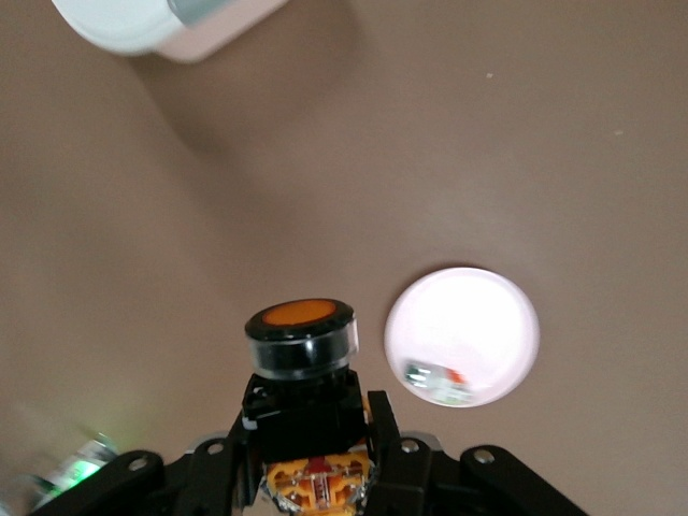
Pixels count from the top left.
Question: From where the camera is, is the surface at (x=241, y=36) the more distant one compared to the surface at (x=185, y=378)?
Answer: No.

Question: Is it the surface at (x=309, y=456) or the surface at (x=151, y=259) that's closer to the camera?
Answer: The surface at (x=309, y=456).

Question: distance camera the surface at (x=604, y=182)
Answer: 19.6 inches.

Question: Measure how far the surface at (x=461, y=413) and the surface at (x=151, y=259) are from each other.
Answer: 17.9 inches.

